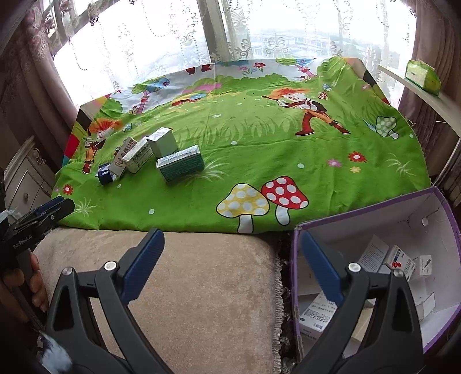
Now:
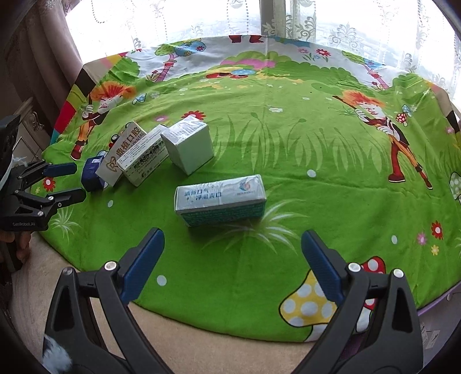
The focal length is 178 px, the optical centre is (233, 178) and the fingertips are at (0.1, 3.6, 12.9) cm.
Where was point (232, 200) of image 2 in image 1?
[184, 156]
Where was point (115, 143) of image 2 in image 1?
[118, 151]
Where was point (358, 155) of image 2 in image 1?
[271, 127]
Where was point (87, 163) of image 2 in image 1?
[100, 168]
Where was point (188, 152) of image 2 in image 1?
[163, 145]
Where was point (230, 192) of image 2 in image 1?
[183, 154]
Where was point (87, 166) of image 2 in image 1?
[100, 169]
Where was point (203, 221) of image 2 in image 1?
[172, 173]
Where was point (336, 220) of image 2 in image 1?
[249, 161]
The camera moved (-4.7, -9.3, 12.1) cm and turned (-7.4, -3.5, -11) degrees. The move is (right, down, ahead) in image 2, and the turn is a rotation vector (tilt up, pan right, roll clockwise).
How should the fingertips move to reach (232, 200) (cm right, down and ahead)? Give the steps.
In image 1: (184, 156)
Lens distortion: small
With the camera's turn undone = (184, 156) rotated by (7.4, 3.5, 11) degrees = (202, 125)
Shift in y = 125 - 200 = -75 px
Pixels from centre = 125 - 178 = -53 px
Depth = (focal length * move down - pixels from centre * move ahead) / shift = (178 * (-9.3) - (-53) * 12.1) / (-75) = (-1655.4 - (-641.3)) / (-75) = -1014.1 / (-75) = 13.5 cm
Right of the camera = (x - centre x) * depth / focal length = (232 - 233) * 13.5 / 178 = -0.1 cm
Down from the camera = (y - centre y) * depth / focal length = (200 - 178) * 13.5 / 178 = 1.7 cm
From the fingertips = (right, down, depth) - fingertips = (-0.1, 1.7, 13.5) - (0.1, 3.6, 12.9) = (-0.2, -1.9, 0.6) cm
Would the fingertips close on that exact spot? maybe
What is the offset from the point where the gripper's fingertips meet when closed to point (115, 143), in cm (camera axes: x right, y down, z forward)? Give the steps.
In image 1: (118, 151)
Lens distortion: too large to triangulate
Depth: about 17.6 cm
Right of the camera: about -14.2 cm
Down from the camera: about -4.2 cm
From the fingertips = (right, down, depth) - fingertips = (-14.2, -4.2, 17.6) - (0.1, 3.6, 12.9) = (-14.3, -7.8, 4.7) cm
Would the fingertips close on that exact spot? no
